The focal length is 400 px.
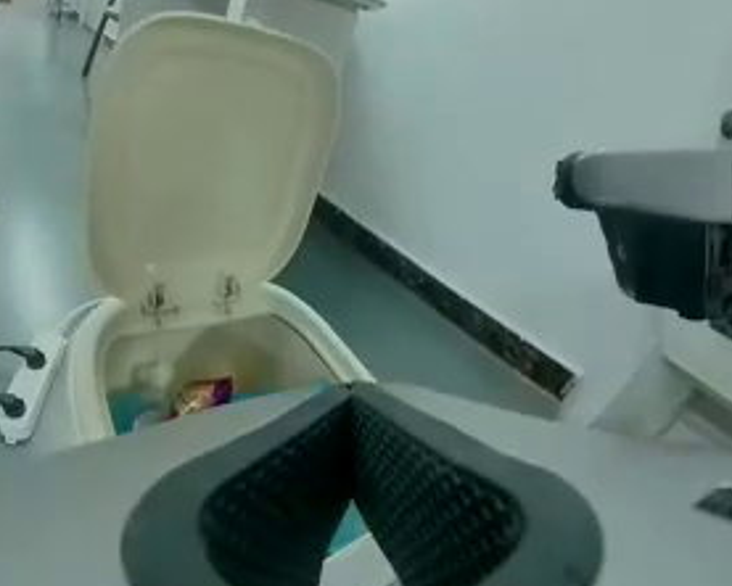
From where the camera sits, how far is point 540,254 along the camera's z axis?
1051 mm

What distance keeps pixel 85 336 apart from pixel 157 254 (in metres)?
0.088

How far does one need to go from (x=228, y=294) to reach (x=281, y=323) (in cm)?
6.0

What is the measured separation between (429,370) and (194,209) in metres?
0.876

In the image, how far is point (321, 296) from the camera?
1159 millimetres

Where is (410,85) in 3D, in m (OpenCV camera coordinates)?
(0.147, -0.638, 1.117)

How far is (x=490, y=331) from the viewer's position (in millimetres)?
1195

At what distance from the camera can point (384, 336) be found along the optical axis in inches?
44.33

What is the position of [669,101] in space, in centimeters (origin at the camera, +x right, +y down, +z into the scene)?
(72.3, -40.2, 72.9)

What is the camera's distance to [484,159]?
1.059m

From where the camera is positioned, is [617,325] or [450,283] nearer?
[617,325]

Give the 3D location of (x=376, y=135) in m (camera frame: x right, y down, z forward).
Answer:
(0.038, -0.520, 1.252)

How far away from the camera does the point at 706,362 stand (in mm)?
535

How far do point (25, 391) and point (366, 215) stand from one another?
3.583 ft

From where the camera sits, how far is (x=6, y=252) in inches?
31.49

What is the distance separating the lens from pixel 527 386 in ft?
3.748

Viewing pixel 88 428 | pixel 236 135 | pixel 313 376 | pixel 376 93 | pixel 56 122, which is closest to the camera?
pixel 88 428

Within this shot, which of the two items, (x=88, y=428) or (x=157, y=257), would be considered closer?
(x=88, y=428)

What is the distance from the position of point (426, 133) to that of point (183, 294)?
0.999m

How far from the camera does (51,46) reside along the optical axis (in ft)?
7.047

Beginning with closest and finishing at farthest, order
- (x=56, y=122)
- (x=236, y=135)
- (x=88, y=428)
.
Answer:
(x=88, y=428) < (x=236, y=135) < (x=56, y=122)

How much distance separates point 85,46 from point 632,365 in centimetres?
396.6
